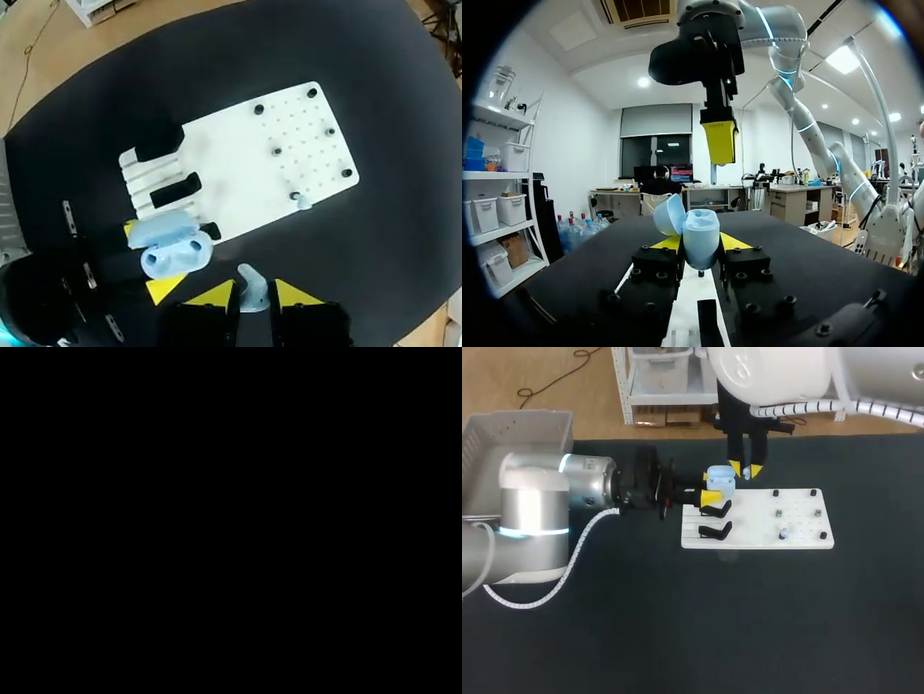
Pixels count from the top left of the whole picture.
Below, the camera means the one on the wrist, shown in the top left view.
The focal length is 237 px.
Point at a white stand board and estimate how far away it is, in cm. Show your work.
Position in the image: (255, 151)
Edge pixels: (215, 113), (261, 227)
Size in the image = sqrt((261 - 215)**2 + (227 - 113)**2) = 123 px
Actual size ~ 15.8 cm
Distance = focal length * actual size / size in the image = 237 * 15.8 / 123 = 30.4 cm
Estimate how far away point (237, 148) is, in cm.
29.1
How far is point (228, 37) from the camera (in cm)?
29.3
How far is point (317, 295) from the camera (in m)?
0.31
